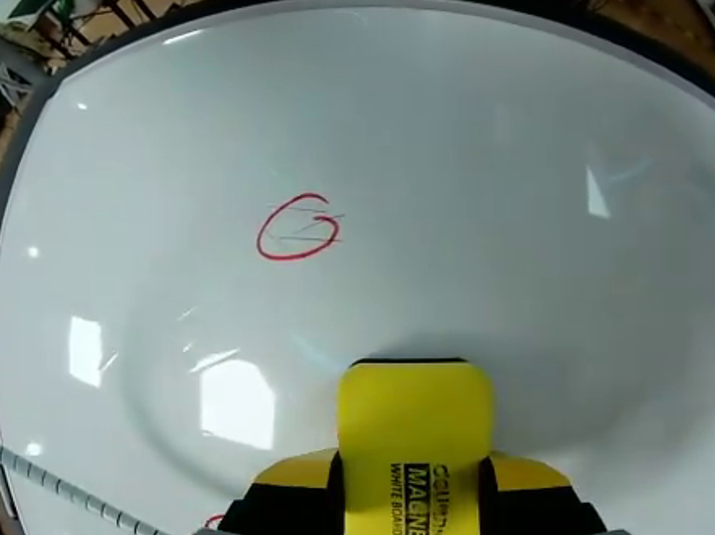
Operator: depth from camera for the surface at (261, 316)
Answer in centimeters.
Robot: 13.9 cm
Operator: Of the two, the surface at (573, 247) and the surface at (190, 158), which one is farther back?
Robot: The surface at (190, 158)
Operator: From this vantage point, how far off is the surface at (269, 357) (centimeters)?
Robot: 13.5 cm
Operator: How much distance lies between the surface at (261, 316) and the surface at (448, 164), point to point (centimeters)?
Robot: 10.1 cm
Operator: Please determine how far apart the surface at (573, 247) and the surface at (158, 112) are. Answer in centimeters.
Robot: 24.5 cm
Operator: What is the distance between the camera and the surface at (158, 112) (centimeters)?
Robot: 17.8 cm
